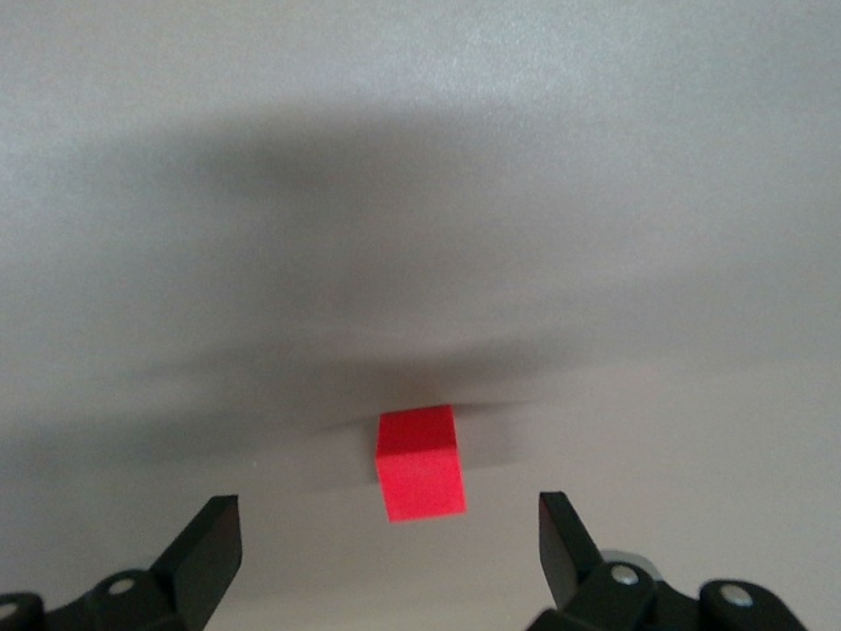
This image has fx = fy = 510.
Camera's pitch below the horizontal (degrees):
69
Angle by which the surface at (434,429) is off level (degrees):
89
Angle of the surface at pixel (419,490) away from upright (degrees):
89
